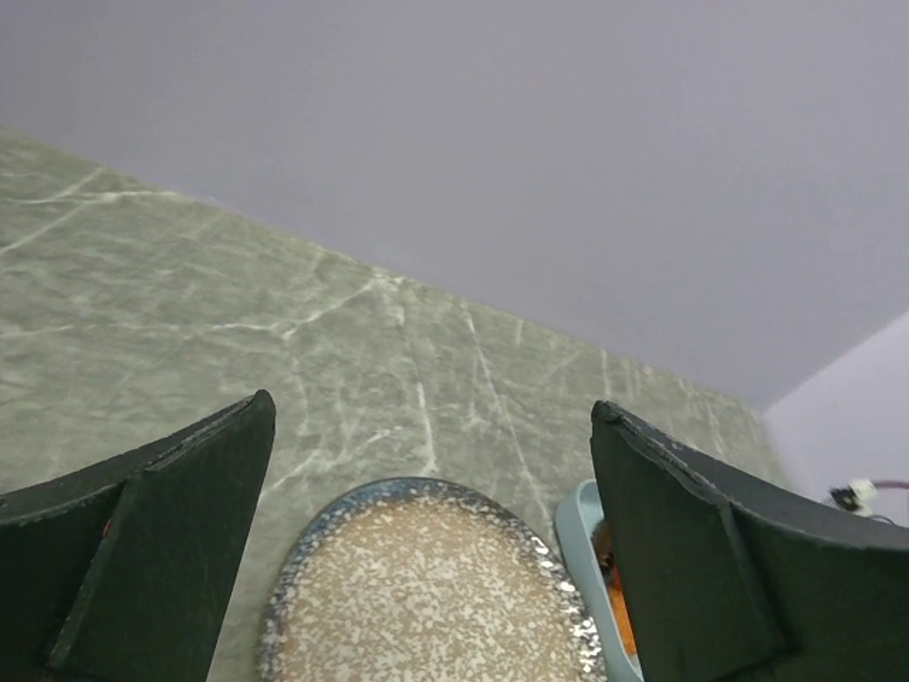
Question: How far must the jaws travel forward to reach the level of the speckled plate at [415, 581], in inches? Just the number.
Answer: 1.9

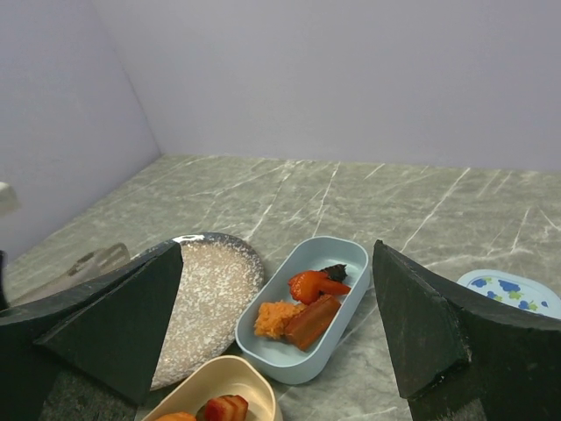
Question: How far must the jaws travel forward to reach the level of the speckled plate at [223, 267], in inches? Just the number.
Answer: 7.1

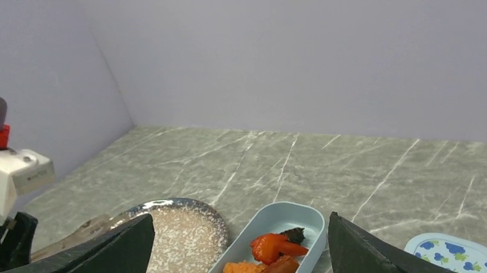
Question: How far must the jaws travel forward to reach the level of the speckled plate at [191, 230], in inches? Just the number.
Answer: 7.4

